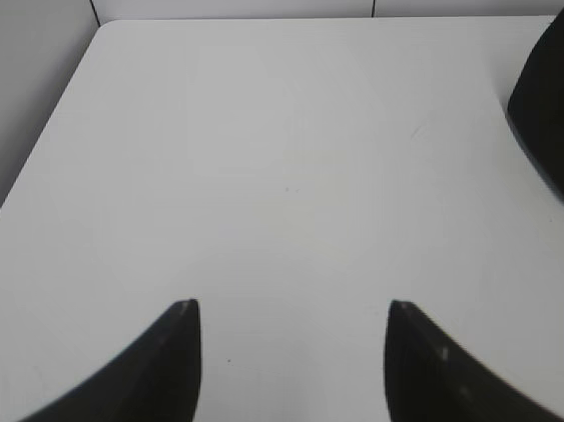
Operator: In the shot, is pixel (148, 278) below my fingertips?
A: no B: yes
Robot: A
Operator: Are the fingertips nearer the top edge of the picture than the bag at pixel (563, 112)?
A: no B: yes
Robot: A
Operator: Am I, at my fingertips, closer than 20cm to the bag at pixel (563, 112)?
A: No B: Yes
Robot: A
